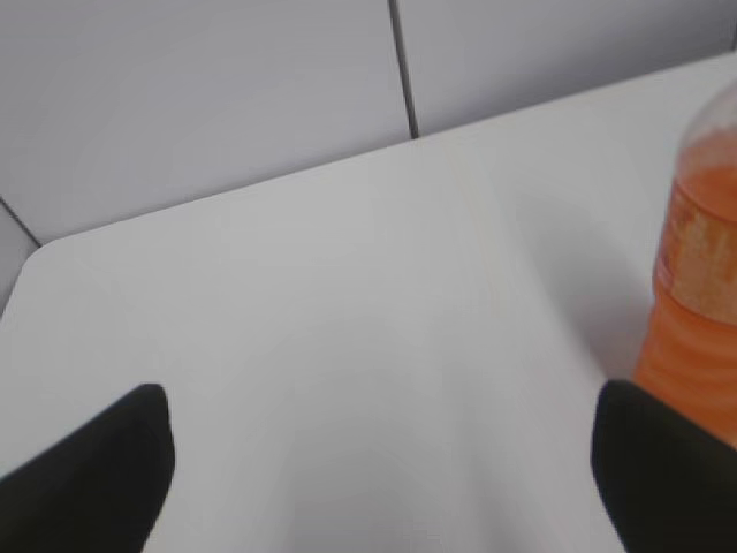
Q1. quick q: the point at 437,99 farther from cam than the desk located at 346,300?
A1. yes

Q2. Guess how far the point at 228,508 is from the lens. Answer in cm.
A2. Around 32 cm.

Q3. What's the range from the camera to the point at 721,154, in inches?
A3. Roughly 7 in from the viewpoint.

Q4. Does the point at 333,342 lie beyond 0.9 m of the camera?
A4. no

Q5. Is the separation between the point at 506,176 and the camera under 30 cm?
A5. no

